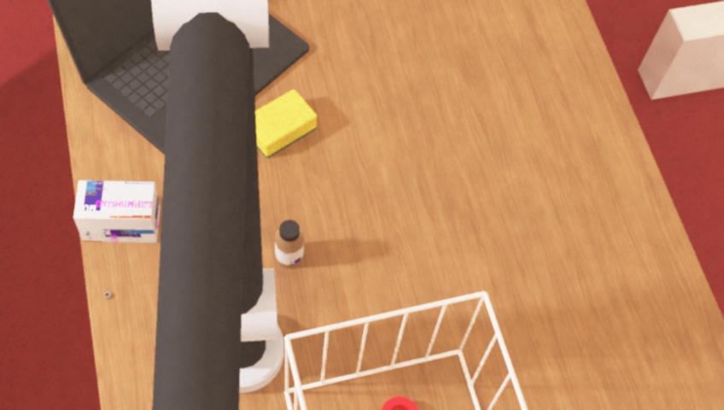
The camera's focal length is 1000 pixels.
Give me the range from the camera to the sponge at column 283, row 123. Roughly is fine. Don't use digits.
one hundred sixty-two centimetres

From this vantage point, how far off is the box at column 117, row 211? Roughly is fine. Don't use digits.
one hundred forty-eight centimetres

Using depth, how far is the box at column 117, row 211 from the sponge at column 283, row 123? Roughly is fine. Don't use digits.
thirty-one centimetres

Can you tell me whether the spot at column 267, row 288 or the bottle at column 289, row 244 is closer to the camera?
the spot at column 267, row 288

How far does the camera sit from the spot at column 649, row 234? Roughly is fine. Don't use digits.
one hundred sixty-two centimetres

